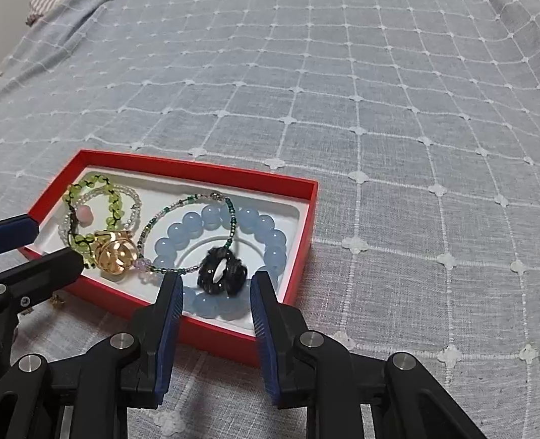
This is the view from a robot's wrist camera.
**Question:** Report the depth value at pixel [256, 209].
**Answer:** 181 millimetres or so.

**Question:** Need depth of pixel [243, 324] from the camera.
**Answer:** Depth: 135 millimetres.

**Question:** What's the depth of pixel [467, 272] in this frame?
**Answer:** Approximately 192 millimetres.

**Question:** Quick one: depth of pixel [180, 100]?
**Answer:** I'd estimate 356 millimetres.

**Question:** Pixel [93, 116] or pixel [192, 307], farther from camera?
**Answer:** Pixel [93, 116] is the more distant one.

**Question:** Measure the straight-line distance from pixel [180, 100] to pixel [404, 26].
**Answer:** roughly 457 millimetres

